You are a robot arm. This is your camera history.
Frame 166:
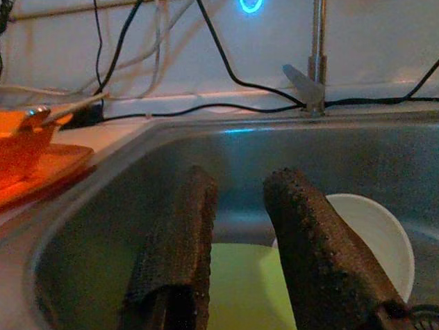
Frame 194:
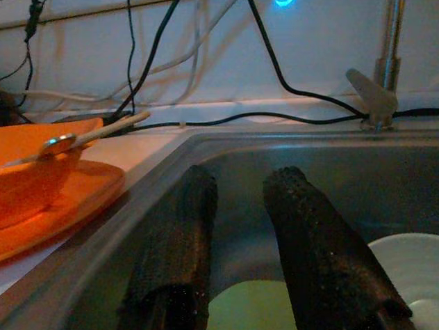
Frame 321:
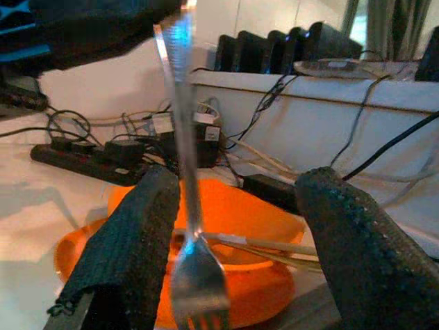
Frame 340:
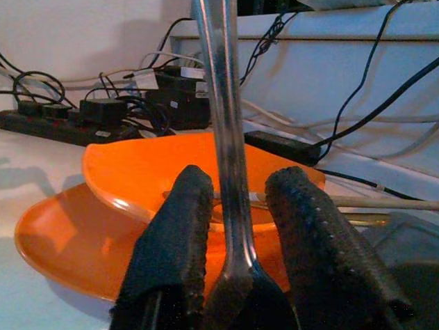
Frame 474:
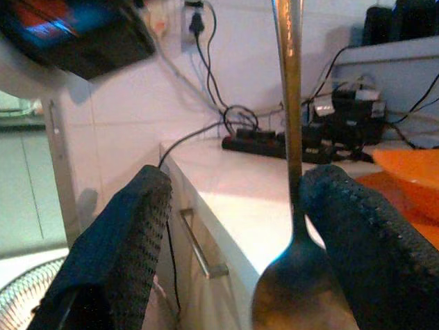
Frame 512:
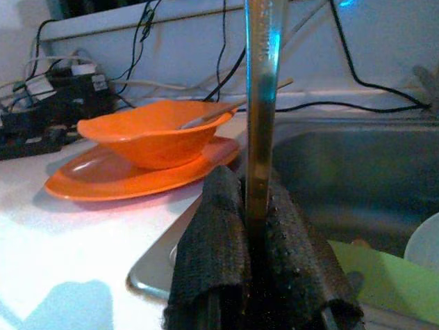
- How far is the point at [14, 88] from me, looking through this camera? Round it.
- 26in
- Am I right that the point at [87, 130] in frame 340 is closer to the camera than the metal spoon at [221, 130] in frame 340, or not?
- no
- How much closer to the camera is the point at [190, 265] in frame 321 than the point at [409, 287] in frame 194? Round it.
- 6in
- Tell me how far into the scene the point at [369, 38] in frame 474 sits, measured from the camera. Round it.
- 31in
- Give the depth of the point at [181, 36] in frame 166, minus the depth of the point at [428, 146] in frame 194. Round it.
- 6in
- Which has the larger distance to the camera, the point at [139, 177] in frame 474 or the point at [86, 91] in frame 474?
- the point at [86, 91] in frame 474
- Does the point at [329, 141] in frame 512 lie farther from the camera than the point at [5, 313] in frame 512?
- yes
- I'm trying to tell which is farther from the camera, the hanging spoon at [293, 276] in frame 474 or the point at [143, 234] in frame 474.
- the hanging spoon at [293, 276] in frame 474
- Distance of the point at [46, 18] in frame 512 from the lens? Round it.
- 29in
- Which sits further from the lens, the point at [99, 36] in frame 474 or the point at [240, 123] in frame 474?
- the point at [240, 123] in frame 474
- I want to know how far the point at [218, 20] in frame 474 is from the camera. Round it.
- 28in
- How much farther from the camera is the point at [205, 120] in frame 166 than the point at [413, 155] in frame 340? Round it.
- 3in
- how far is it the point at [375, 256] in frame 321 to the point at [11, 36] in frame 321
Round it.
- 6in
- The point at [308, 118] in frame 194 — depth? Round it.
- 16in
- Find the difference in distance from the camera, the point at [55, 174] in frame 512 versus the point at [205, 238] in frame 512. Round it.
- 10in
